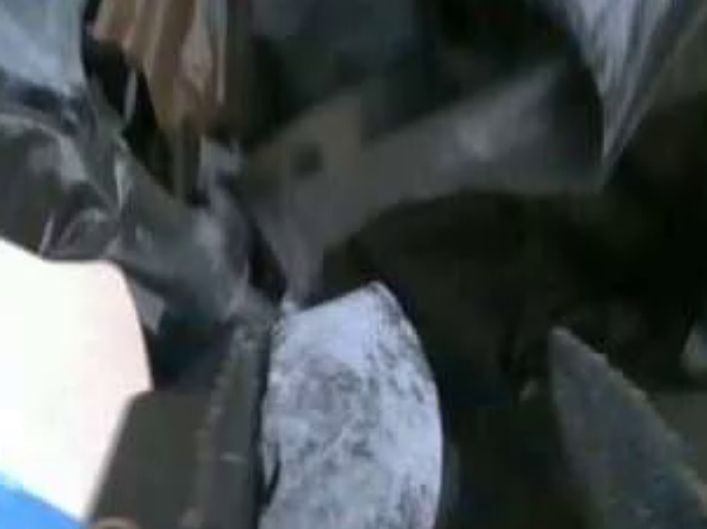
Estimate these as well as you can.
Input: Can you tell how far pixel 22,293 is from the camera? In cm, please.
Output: 63.2 centimeters
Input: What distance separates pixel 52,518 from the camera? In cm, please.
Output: 68.3 centimeters
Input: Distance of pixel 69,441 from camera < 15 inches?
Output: no
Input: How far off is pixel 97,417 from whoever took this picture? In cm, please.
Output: 63.0 centimeters
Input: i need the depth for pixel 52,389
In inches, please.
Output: 25.5 inches
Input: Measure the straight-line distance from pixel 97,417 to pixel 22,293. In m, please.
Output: 0.101 meters
